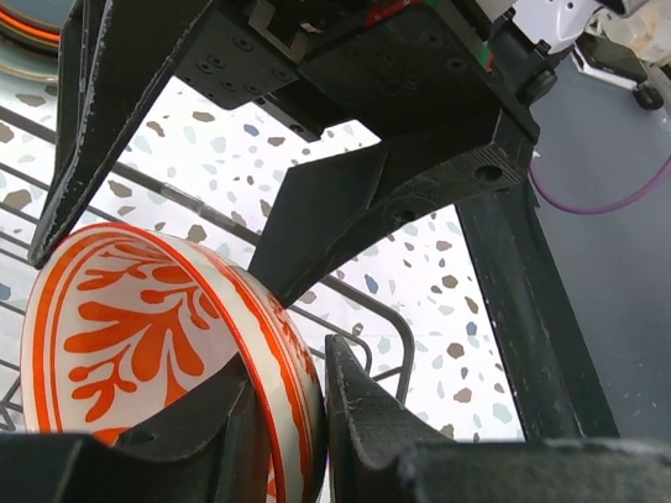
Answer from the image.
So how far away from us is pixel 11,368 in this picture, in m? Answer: 0.287 metres.
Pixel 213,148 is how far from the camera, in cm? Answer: 43.4 centimetres.
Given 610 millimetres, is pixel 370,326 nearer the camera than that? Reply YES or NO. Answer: YES.
